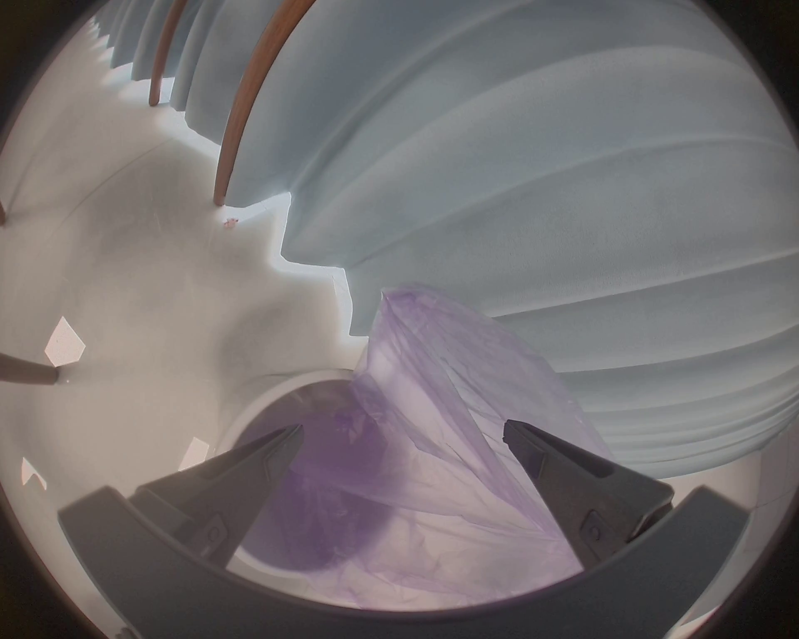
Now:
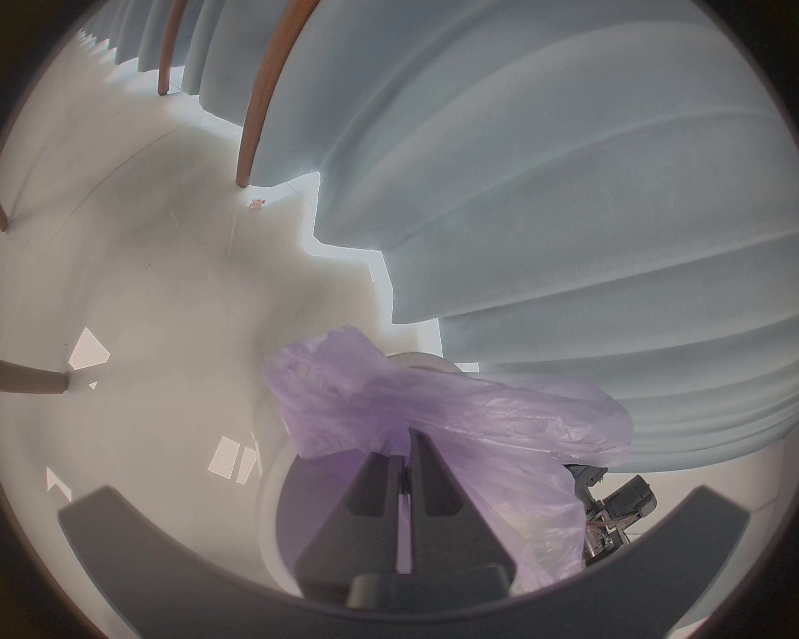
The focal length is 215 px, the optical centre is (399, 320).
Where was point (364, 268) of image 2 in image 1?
[328, 283]
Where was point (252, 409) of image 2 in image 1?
[219, 408]
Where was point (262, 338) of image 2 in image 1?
[230, 345]
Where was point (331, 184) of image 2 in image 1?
[299, 207]
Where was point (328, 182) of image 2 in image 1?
[297, 204]
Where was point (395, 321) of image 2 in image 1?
[352, 333]
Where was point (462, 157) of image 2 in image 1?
[401, 197]
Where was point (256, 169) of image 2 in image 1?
[231, 189]
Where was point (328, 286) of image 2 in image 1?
[293, 300]
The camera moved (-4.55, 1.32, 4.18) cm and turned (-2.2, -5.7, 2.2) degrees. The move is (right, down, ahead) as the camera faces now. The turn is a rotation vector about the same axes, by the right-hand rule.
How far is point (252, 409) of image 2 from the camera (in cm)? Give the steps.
Same point in image 1: (219, 408)
Lens distortion: too large to triangulate
Estimated depth ~ 26.7 cm
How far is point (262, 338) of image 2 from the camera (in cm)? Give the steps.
Same point in image 1: (230, 345)
Lens distortion: too large to triangulate
Estimated depth ~ 29.6 cm
